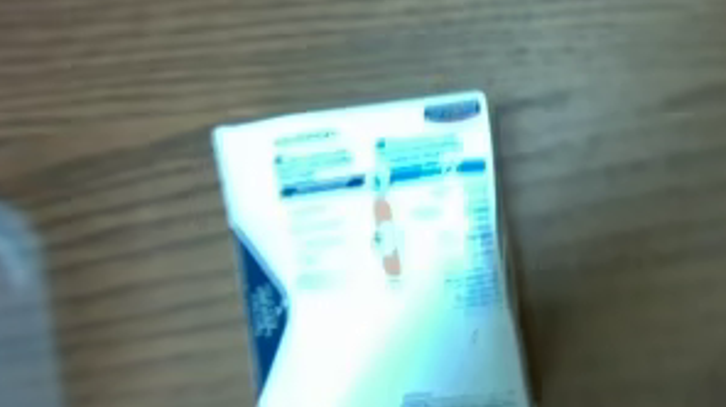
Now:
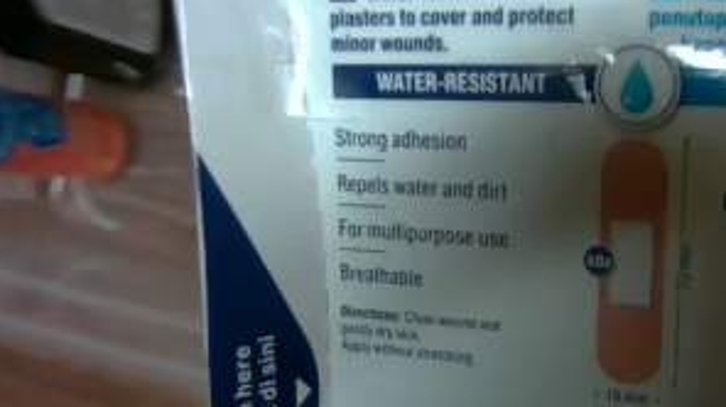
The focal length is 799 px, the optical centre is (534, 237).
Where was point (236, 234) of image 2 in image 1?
moved
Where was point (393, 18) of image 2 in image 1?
moved
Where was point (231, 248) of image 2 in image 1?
moved
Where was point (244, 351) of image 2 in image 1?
moved
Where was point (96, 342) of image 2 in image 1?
out of view
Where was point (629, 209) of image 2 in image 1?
moved
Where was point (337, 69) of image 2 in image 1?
moved
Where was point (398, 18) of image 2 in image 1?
moved
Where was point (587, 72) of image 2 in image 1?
moved
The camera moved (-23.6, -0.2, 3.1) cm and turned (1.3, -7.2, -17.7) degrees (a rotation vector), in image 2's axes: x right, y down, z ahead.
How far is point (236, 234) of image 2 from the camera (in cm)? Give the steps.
Match in image 1: it moved, so can't triangulate
Depth by eye: about 7.5 cm
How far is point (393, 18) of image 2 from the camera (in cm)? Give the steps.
Match in image 1: it moved, so can't triangulate
Depth by eye: about 7.0 cm
